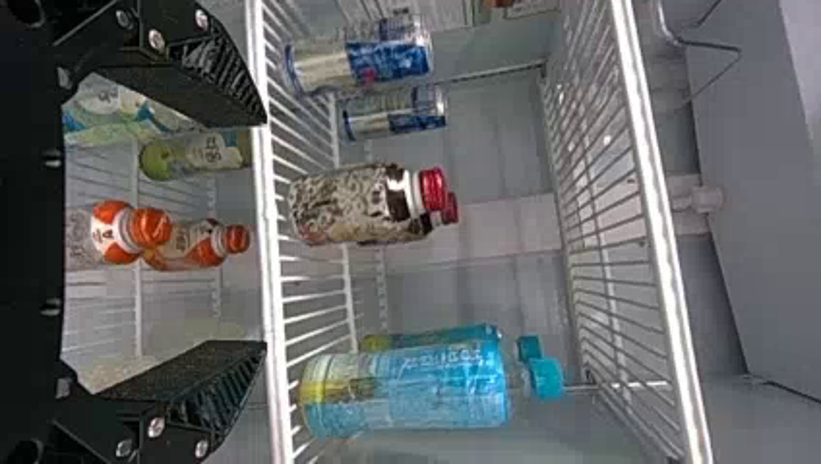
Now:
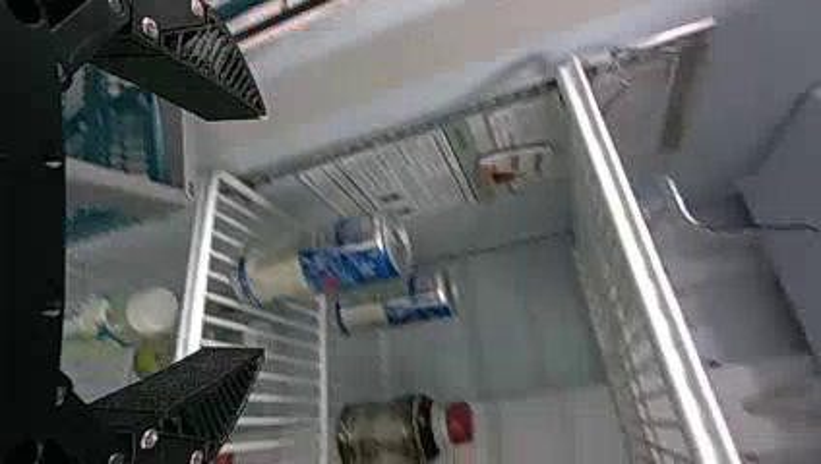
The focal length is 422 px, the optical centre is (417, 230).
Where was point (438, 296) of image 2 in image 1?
[437, 108]
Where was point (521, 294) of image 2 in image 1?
[492, 121]
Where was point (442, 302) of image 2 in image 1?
[440, 113]
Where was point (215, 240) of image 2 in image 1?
[265, 31]
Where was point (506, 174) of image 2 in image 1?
[507, 1]
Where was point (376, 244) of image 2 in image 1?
[415, 42]
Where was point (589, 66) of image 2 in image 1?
out of view
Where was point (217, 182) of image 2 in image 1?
out of view
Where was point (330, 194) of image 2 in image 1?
[347, 2]
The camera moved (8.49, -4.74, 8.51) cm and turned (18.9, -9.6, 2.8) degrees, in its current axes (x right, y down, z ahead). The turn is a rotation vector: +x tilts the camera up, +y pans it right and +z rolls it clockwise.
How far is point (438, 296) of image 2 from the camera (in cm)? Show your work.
Match in image 1: (437, 108)
Lens distortion: small
Corrected for the turn = (437, 108) rotated by (-18.9, 9.6, -2.8) degrees = (505, 247)
Parallax in x = 505 − 438 = 67 px
Pixels from centre = 505 − 417 = 88 px
Depth = (focal length × move right − pixels from centre × move ahead) ÷ parallax = (422 × 8.49 − 88 × 8.51) ÷ 67 = (3582.78 − 748.88) ÷ 67 = 2833.9 ÷ 67 = 42.3 cm
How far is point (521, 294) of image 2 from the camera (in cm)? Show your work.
Match in image 1: (492, 121)
Lens distortion: small
Corrected for the turn = (492, 121) rotated by (-18.9, 9.6, -2.8) degrees = (563, 256)
Parallax in x = 563 − 521 = 42 px
Pixels from centre = 563 − 417 = 146 px
Depth = (focal length × move right − pixels from centre × move ahead) ÷ parallax = (422 × 8.49 − 146 × 8.51) ÷ 42 = (3582.78 − 1242.46) ÷ 42 = 2340.32 ÷ 42 = 55.7 cm
